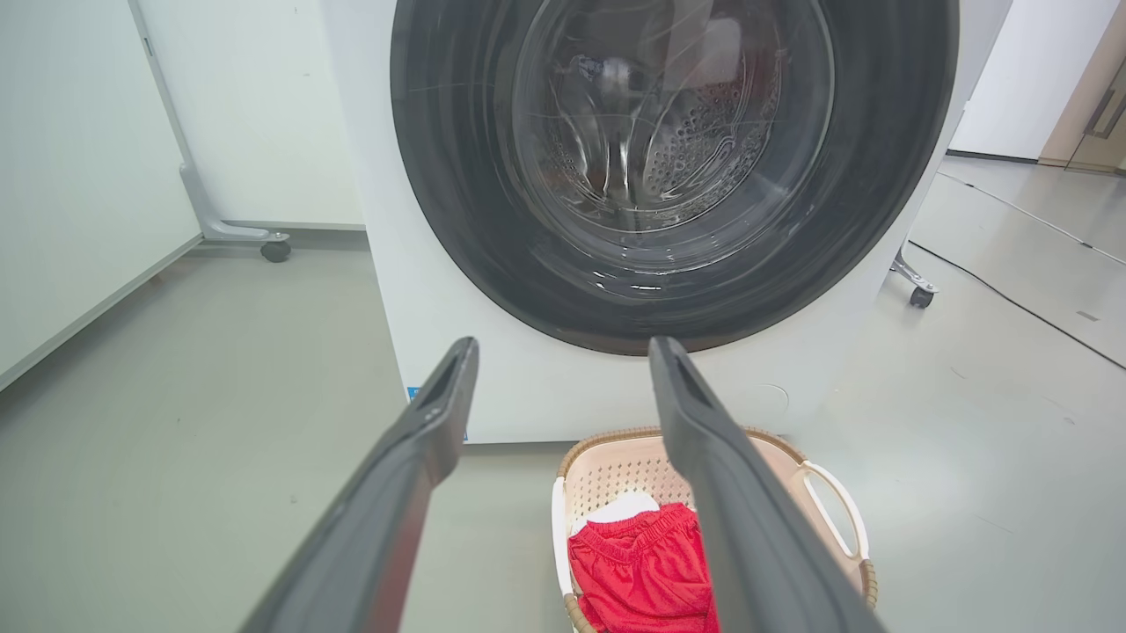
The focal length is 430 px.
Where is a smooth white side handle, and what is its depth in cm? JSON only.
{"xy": [862, 550], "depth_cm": 40.2}
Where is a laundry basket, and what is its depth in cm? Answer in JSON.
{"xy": [616, 462], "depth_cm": 52.9}
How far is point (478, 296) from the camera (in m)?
0.496
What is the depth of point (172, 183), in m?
0.978
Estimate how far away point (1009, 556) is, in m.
0.603
